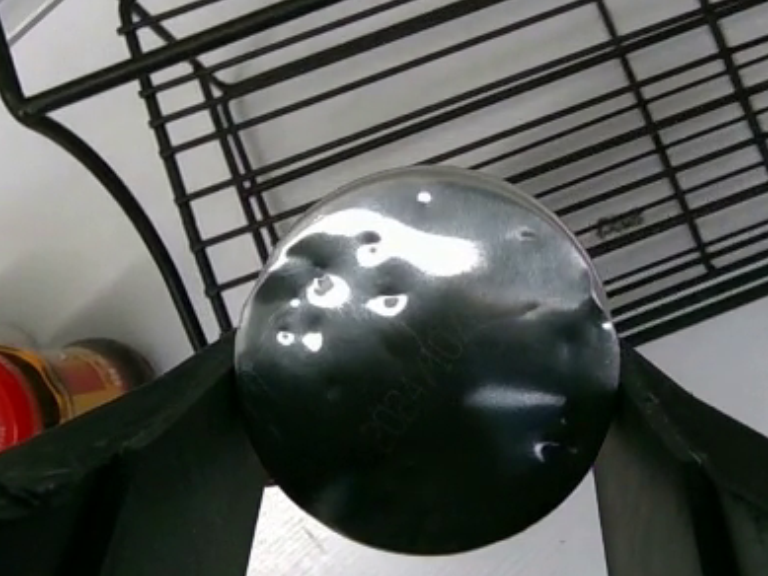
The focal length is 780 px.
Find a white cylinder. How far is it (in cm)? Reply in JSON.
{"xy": [425, 358], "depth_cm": 10.9}
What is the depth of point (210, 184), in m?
0.432
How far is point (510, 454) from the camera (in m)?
0.111
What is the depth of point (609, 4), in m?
0.437
